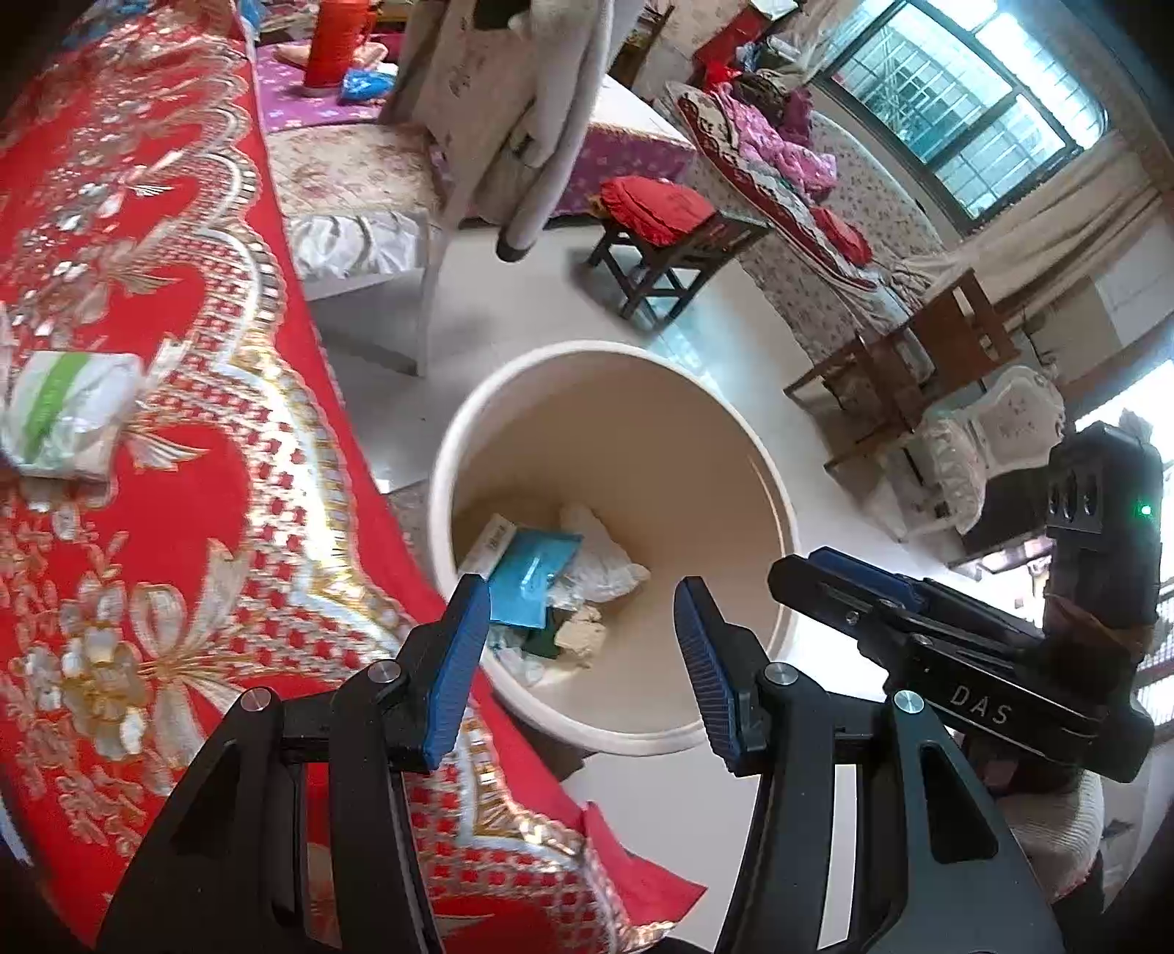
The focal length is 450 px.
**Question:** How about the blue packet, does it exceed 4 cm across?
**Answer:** yes

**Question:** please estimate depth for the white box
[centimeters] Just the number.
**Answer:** 42.8

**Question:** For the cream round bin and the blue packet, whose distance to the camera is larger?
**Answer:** blue packet

